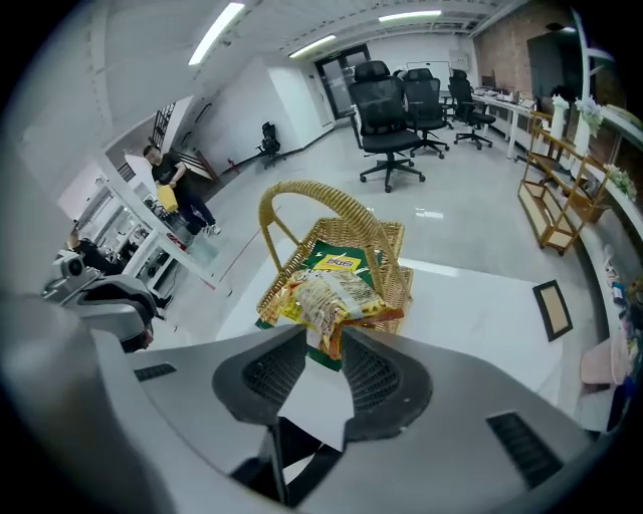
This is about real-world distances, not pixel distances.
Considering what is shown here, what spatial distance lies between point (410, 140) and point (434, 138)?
69.22 inches

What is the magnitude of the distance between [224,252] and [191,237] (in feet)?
5.85

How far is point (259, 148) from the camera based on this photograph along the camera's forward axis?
3502 mm

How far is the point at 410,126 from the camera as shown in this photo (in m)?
1.24

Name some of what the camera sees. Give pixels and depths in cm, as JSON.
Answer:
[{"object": "green packet", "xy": [337, 262], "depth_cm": 22.9}, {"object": "yellow snack packet", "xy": [325, 293], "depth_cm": 14.4}]

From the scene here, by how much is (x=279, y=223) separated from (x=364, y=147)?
133.3cm

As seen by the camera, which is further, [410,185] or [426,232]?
[410,185]

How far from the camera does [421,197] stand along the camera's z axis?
114.5 centimetres

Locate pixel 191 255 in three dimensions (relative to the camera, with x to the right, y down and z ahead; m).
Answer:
(-2.199, 0.077, 2.041)

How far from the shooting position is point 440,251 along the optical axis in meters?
0.81

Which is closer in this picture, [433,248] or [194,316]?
[433,248]

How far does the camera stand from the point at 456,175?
1178mm

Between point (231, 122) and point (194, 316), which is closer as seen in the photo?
point (194, 316)

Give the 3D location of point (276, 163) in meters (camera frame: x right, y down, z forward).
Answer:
(-1.272, -2.349, 3.636)

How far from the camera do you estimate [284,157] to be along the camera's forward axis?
3.79 m

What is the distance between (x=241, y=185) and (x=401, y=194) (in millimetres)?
3635

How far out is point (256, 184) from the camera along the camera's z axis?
2.99 meters

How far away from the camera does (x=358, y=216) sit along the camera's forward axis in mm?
102
